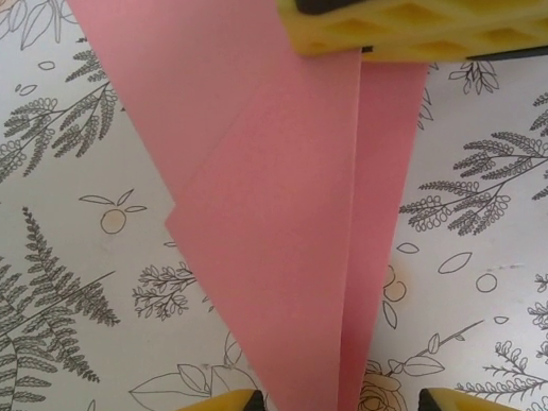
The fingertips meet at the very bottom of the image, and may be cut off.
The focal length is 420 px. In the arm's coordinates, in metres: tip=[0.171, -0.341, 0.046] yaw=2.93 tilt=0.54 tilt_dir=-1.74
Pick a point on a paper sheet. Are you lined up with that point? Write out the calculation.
Paper sheet: pixel (465, 307)
Where the gripper would land: (343, 384)
Gap right in the image ≈ 0.038 m
Gap up in the image ≈ 0.020 m
Image right, in the arm's axes = (cos(yaw), sin(yaw)) = (cos(2.93), sin(2.93)) = (-0.978, 0.210)
Image up, in the arm's axes = (-sin(yaw), cos(yaw)) = (-0.210, -0.978)
Move = gap right × image right + gap up × image up = 0.038 × (-0.978, 0.210) + 0.020 × (-0.210, -0.978) = (-0.041, -0.012) m
Target = tip + move = (0.171, -0.341) + (-0.041, -0.012) = (0.130, -0.353) m
Distance to move = √((-0.041)² + (-0.012)²) = 0.043 m
Lined up (within 0.02 m)? 0.043 ≥ 0.02, so no
